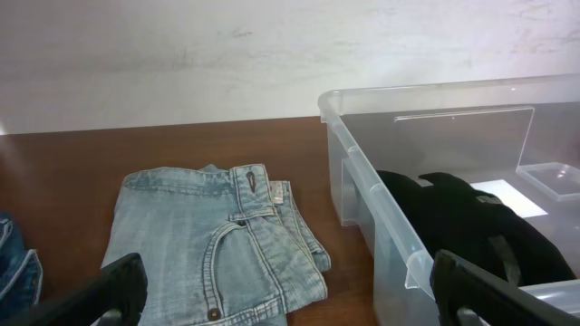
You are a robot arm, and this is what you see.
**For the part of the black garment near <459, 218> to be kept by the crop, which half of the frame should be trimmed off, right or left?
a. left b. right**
a

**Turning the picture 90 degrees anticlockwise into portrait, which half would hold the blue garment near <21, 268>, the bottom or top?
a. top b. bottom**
b

